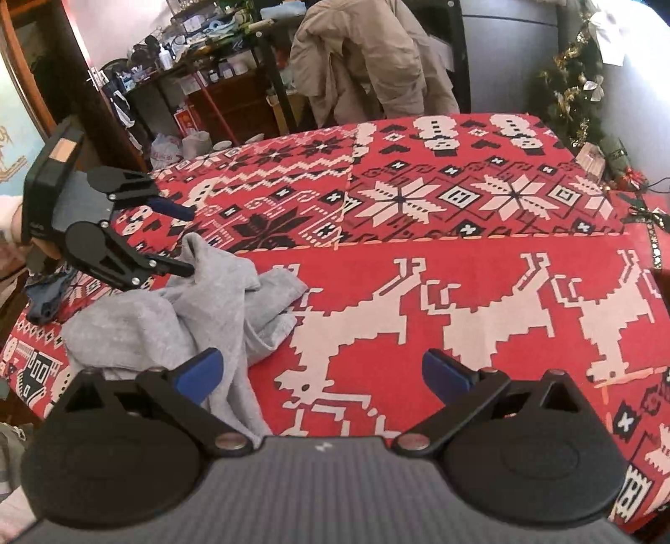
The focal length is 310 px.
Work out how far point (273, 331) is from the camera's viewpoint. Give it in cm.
23.6
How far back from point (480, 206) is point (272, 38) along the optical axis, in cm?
97.5
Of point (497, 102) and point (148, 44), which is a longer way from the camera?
point (148, 44)
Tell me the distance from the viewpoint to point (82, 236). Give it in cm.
21.9
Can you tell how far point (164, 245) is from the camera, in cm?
38.8
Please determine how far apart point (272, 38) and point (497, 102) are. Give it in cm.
119.0
